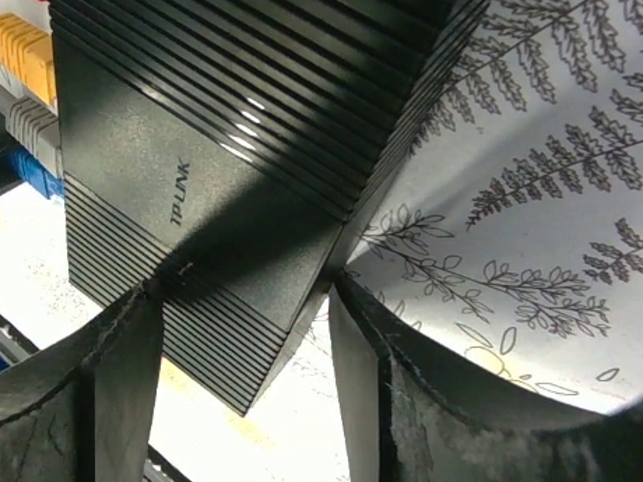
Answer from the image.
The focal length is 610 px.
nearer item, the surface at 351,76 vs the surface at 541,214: the surface at 351,76
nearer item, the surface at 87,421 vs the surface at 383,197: the surface at 87,421
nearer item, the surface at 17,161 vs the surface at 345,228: the surface at 345,228
